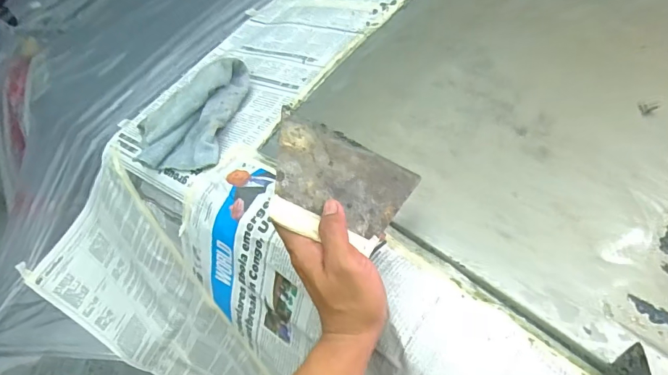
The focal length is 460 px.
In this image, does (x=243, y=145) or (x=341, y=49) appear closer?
(x=243, y=145)

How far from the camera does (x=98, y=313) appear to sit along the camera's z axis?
785mm

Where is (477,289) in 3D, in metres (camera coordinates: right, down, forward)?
(0.130, 0.093, 0.414)

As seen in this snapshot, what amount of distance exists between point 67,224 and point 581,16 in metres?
0.830

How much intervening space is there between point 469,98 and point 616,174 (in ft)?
0.563

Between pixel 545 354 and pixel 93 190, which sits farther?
pixel 93 190

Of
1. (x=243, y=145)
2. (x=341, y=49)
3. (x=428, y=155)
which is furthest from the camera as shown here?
(x=341, y=49)

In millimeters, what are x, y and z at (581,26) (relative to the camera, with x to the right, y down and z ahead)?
(299, -195, 551)

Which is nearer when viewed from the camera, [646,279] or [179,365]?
[646,279]

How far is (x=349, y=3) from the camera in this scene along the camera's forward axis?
742 millimetres

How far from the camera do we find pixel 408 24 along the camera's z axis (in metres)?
0.646

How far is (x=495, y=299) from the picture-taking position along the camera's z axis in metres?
0.406

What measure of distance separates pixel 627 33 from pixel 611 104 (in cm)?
11.3

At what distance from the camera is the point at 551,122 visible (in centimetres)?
47.9

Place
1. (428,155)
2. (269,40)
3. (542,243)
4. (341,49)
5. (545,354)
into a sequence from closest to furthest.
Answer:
(545,354)
(542,243)
(428,155)
(341,49)
(269,40)

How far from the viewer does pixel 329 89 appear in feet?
1.973

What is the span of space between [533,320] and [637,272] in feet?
0.316

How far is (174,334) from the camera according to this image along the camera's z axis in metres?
0.732

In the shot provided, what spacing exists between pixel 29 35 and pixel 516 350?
5.657 ft

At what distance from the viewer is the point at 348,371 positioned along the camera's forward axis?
0.350 metres

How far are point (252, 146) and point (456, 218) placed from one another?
0.913 feet

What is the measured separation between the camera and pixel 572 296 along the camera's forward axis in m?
0.385

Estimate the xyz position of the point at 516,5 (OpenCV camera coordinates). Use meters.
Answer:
(0.243, -0.242, 0.606)
